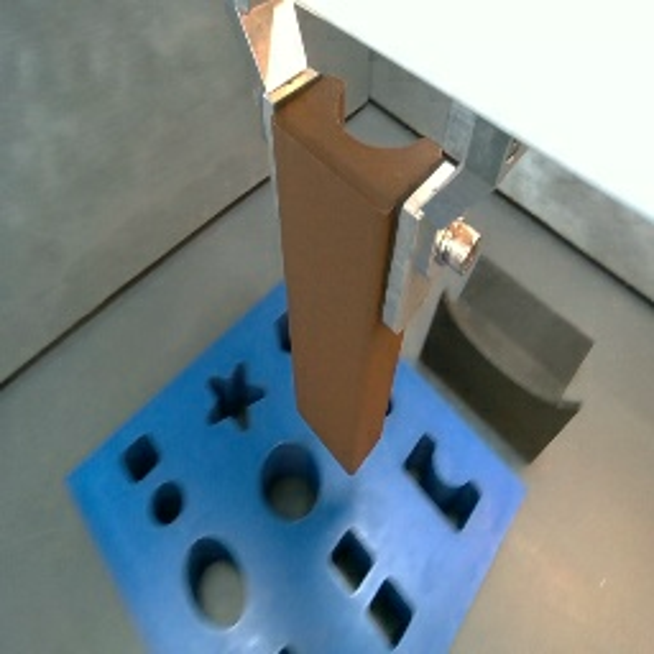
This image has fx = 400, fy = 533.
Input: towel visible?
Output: No.
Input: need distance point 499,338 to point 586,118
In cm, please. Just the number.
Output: 36.0
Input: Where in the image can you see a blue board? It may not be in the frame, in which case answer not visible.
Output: 256,550
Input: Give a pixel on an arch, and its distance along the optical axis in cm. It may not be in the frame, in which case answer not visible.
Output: 333,282, 14.5 cm
